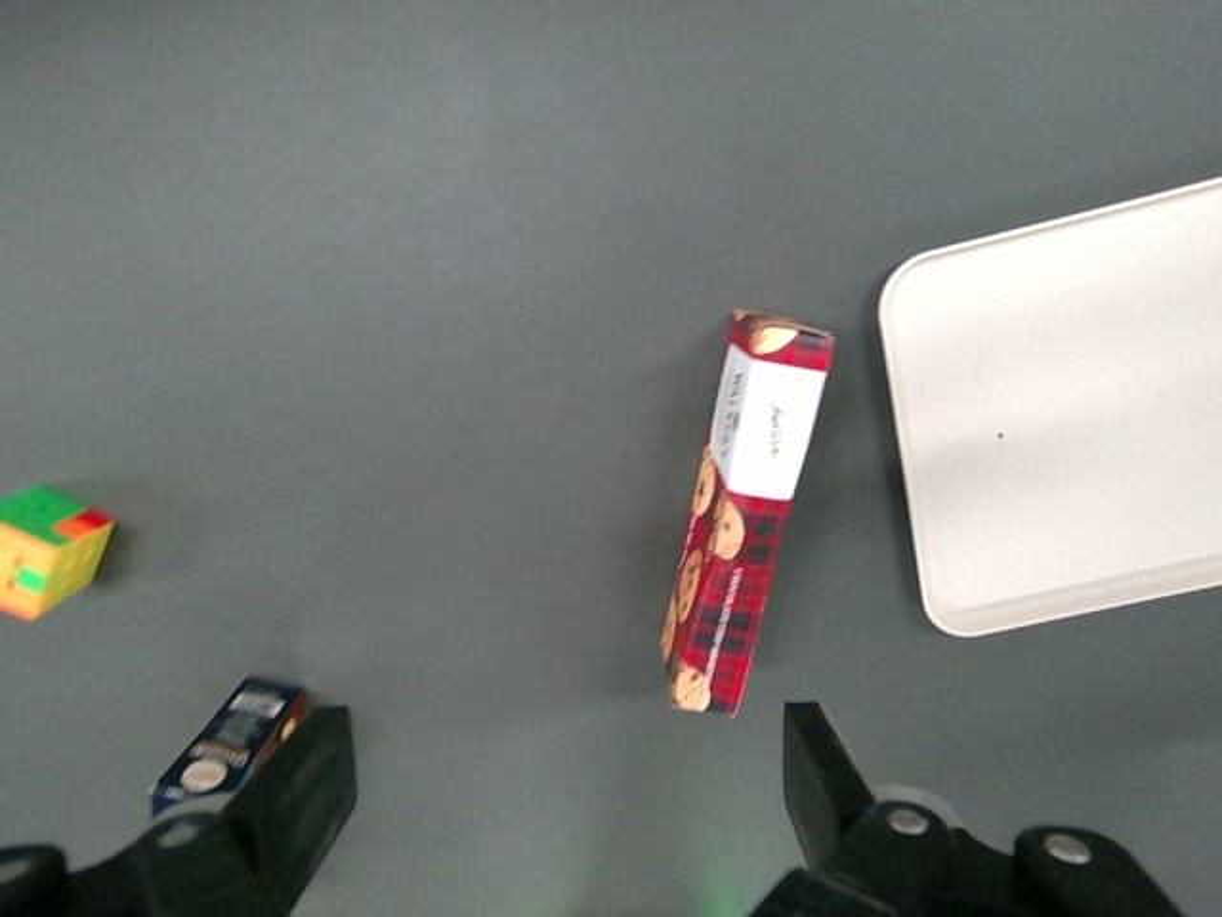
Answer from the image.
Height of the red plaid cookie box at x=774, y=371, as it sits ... 8.8 centimeters
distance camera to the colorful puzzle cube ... 46.7 centimeters
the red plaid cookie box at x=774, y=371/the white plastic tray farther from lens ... The white plastic tray
